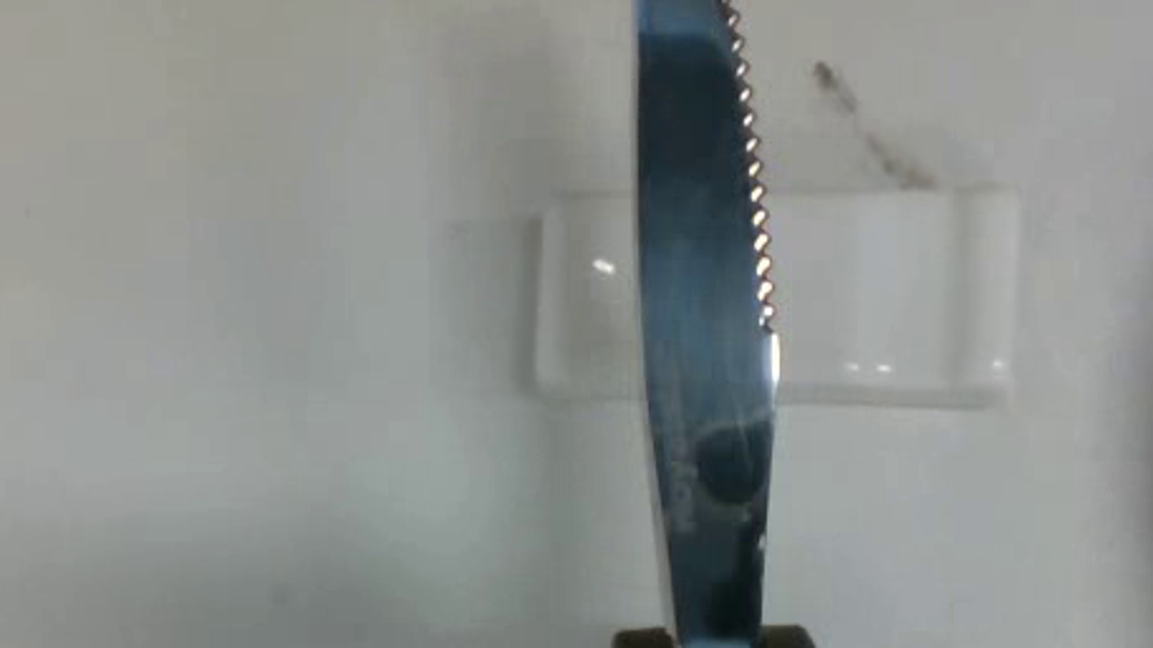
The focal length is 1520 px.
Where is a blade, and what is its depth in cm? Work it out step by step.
Position in the image: (702, 215)
Opposite edges: (641, 316), (769, 308)
Apparent size = sqrt((769 - 641)**2 + (316 - 308)**2) = 128 px
Physical size ~ 1.5 cm
Depth = focal length * physical size / apparent size = 1520 * 1.5 / 128 = 17.8 cm
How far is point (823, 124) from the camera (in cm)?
26.1
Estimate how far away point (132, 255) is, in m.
0.284
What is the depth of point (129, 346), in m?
0.284
